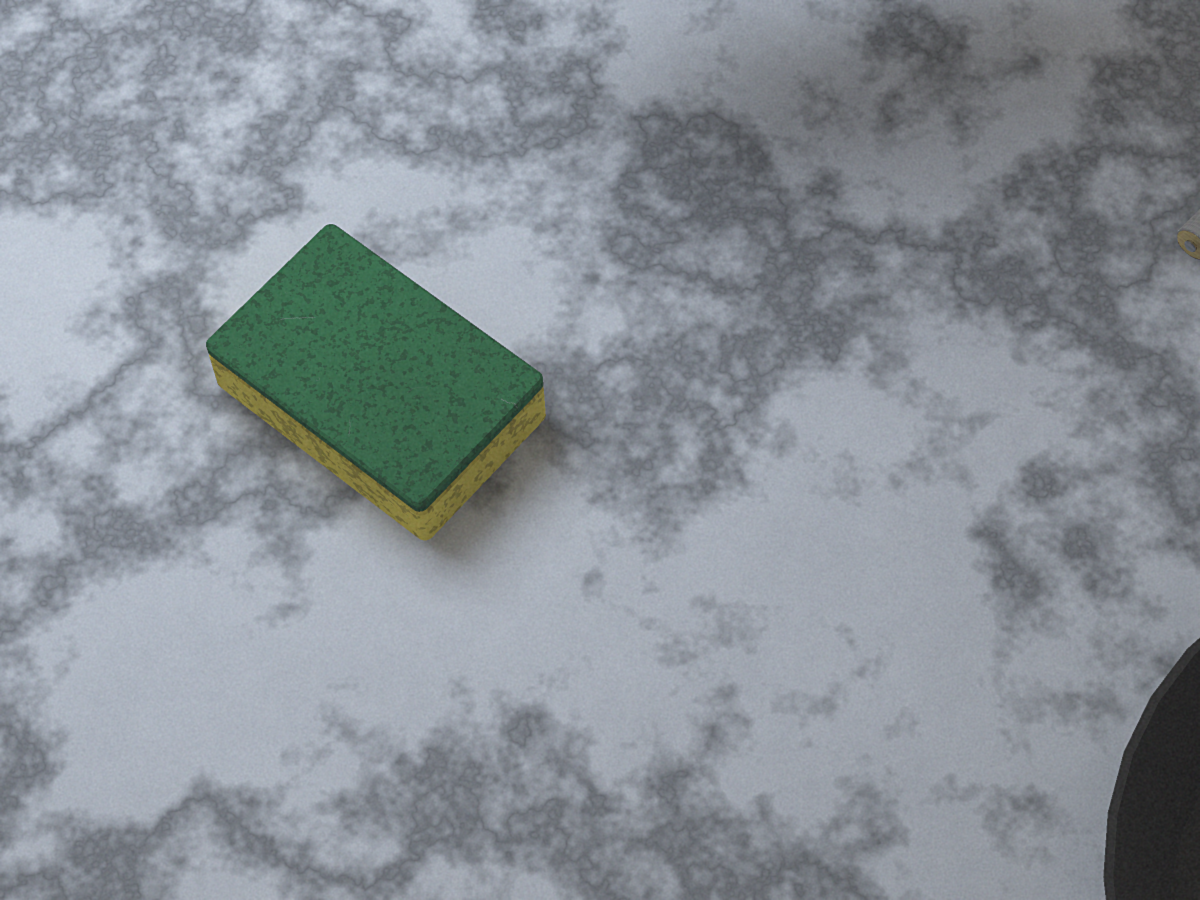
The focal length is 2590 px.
**Question:** How far apart, point to point, are the sponge at (378,380) and point (326,396)? [millimetres]
**Answer:** 19 mm

**Question:** Depth reading at the sponge at (378,380)?
1: 485 mm
2: 890 mm
**Answer:** 2: 890 mm

**Question:** Estimate depth: point (564,829).
1: 844 mm
2: 422 mm
**Answer:** 1: 844 mm

